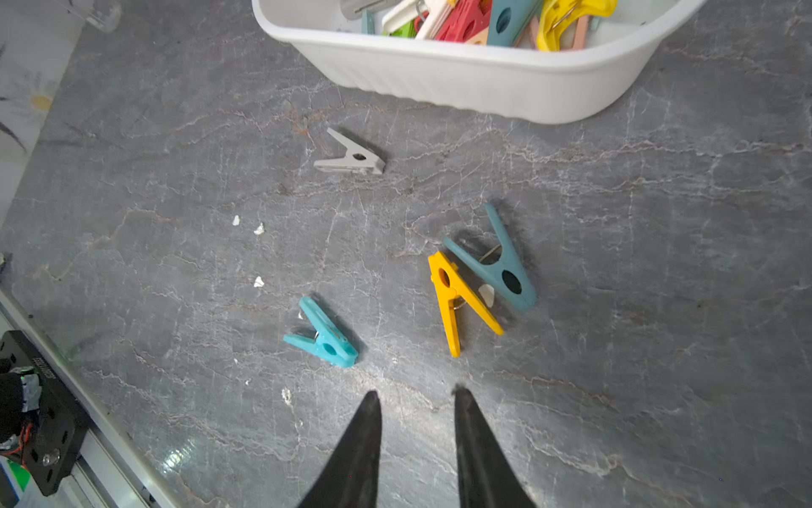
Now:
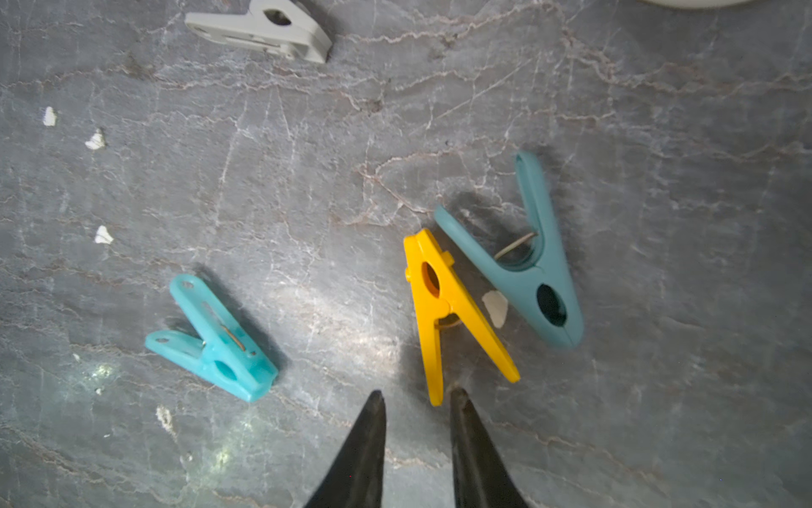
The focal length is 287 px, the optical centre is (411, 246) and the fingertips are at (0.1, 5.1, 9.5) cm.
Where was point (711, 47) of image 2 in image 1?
[582, 137]
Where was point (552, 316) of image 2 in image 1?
[514, 290]
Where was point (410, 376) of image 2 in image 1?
[439, 346]
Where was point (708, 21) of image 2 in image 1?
[578, 125]
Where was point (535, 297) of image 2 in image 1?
[502, 278]
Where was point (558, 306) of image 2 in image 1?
[518, 284]
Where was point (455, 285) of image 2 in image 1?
[459, 280]
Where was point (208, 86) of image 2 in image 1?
[321, 193]
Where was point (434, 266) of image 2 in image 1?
[446, 270]
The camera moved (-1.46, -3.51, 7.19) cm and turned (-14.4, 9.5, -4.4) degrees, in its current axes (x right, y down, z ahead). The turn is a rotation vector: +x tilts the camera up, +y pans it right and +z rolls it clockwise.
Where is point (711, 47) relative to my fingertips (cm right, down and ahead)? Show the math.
In image 1: (582, 137)
Lens distortion: small
Corrected for the turn = (582, 137) rotated by (14.4, -9.5, 4.4) degrees = (550, 71)
Shift in x = 550 − 711 = -161 px
Pixels from centre = 550 − 411 = 139 px
Depth = (focal length × move right − pixels from centre × move ahead) ÷ shift = (287 × (-1.46) − 139 × 7.19) ÷ (-161) = (-419.02 − 999.41) ÷ (-161) = -1418.43 ÷ (-161) = 8.8 cm
Right of the camera ≈ 9.3 cm
Down from the camera ≈ -5.7 cm
Offset = (right, down, depth) − fingertips = (9.3, -5.7, 8.8) − (0.1, 5.1, 9.5) = (9.2, -10.8, -0.7) cm
Between the fingers? no
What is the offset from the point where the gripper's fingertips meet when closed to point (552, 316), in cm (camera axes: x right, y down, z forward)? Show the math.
In image 1: (514, 290)
Lens distortion: small
Corrected for the turn = (514, 290) rotated by (14.4, -9.5, 4.4) degrees = (461, 223)
Shift in y = 223 − 316 = -93 px
Pixels from centre = 223 − 246 = -23 px
Depth = (focal length × move down − pixels from centre × move ahead) ÷ shift = (287 × (-3.51) − (-23) × 7.19) ÷ (-93) = (-1007.37 − (-165.37)) ÷ (-93) = -842 ÷ (-93) = 9.1 cm
Right of the camera = (x − centre x) × depth ÷ focal length = (552 − 411) × 9.1 ÷ 287 = 4.5 cm
Down from the camera = (y − centre y) × depth ÷ focal length = (316 − 246) × 9.1 ÷ 287 = 2.2 cm
Offset = (right, down, depth) − fingertips = (4.5, 2.2, 9.1) − (0.1, 5.1, 9.5) = (4.4, -2.9, -0.4) cm
Between the fingers? no
